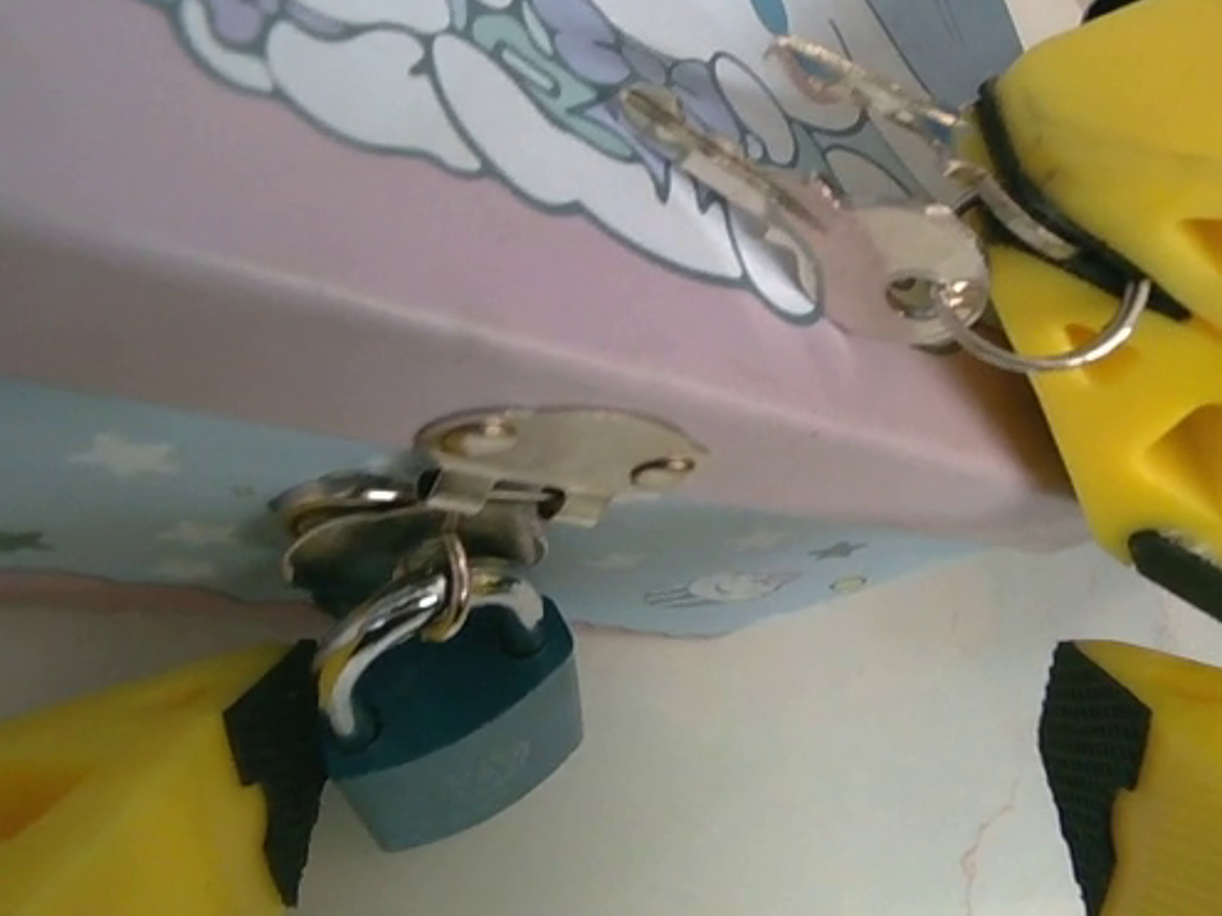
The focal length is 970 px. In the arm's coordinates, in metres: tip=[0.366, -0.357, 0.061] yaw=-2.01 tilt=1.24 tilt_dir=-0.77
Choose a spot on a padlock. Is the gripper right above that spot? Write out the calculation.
Padlock: pixel (443, 727)
Spot straight below the gripper: (591, 716)
Gap right in the picture ≈ -0.018 m
Gap up in the picture ≈ -0.005 m
Picture right, in the arm's axes = (cos(yaw), sin(yaw)) = (cos(-2.01), sin(-2.01)) = (-0.425, -0.905)
Picture up, in the arm's axes = (-sin(yaw), cos(yaw)) = (0.905, -0.425)
Move = gap right × picture right + gap up × picture up = -0.018 × (-0.425, -0.905) + (-0.005) × (0.905, -0.425) = (0.003, 0.018) m
New position = tip + move = (0.366, -0.357) + (0.003, 0.018) = (0.369, -0.339) m
Distance to move = √(0.003² + 0.018²) = 0.018 m
Lined up (within 0.02 m)? 0.018 < 0.02, so yes
